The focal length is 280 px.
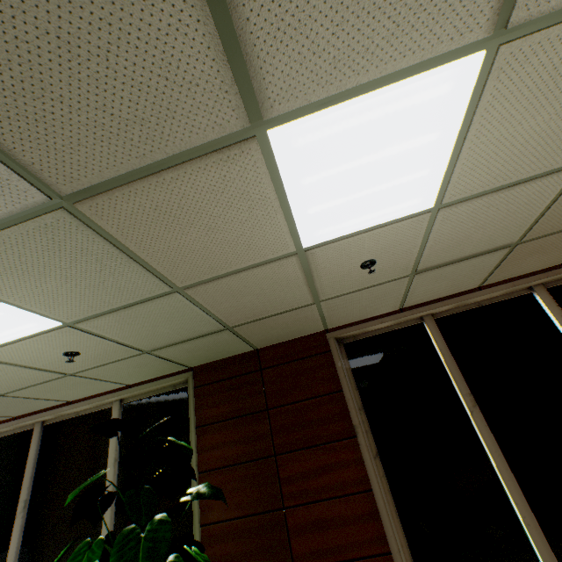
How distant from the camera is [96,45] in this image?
891 mm

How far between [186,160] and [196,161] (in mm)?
45

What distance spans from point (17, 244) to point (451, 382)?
4.16 meters

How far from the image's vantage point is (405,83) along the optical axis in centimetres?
119

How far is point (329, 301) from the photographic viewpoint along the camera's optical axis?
9.88 ft

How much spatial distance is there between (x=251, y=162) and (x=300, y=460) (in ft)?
10.6

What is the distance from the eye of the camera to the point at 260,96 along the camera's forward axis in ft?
3.67

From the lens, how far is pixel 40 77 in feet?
3.06

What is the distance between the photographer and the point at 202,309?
260 cm

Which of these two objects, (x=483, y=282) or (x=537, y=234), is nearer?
(x=537, y=234)

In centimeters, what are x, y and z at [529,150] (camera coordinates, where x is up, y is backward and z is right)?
(78, -168, 148)

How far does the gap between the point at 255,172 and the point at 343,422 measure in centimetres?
301

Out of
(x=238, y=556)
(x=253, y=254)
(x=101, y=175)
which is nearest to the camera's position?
(x=101, y=175)

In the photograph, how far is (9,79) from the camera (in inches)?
36.2

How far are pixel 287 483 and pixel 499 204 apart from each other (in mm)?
3407

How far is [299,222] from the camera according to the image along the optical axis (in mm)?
1815

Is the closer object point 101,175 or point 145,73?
point 145,73

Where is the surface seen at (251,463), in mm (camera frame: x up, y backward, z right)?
(-2157, -3326, -348)

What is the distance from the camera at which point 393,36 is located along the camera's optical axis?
1.04 m

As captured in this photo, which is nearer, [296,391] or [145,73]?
[145,73]

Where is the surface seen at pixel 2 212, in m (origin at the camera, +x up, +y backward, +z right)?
(0.32, -1.33, -1.32)

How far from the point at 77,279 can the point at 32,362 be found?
1.69m

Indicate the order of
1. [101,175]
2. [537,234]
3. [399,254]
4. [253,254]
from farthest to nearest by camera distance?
1. [537,234]
2. [399,254]
3. [253,254]
4. [101,175]
